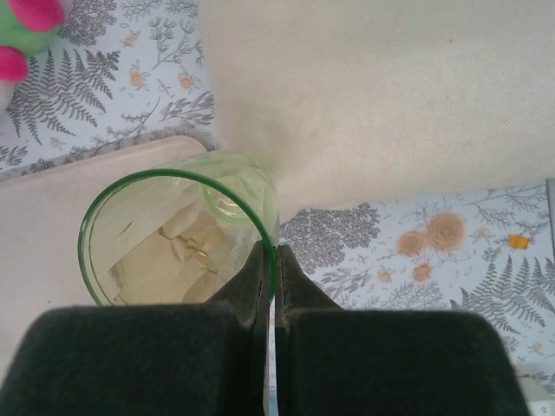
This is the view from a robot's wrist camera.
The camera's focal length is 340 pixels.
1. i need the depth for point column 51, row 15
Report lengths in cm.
About 34 centimetres
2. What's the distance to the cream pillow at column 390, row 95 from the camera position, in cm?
About 26 centimetres
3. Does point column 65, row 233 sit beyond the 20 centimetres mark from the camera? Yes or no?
Yes
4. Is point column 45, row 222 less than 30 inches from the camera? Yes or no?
Yes
